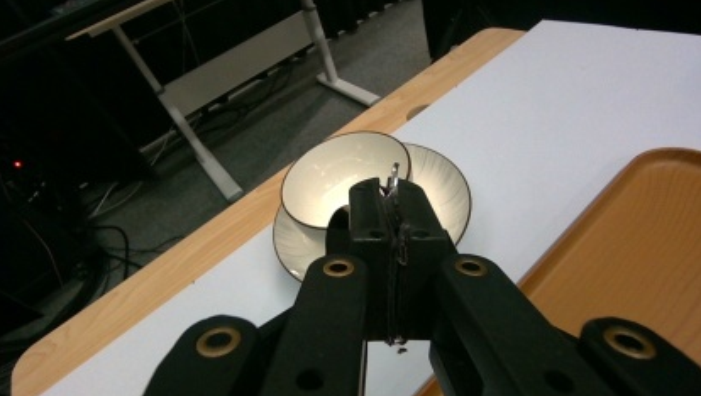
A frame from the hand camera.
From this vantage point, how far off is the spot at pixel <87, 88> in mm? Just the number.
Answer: 1290
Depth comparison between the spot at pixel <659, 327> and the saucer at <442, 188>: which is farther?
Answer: saucer at <442, 188>
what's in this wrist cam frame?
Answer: A black gripper is over a table with pale dark-rimmed dishware and a brown tray on a white surface, with a metal-legged desk and cables behind.
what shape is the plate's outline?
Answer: round
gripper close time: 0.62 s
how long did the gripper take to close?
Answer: The gripper took 0.62 s to close.
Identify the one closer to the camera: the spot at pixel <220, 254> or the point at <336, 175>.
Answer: point at <336, 175>
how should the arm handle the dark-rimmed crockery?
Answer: Grip it gently by the rim and keep it level, since it looks breakable.
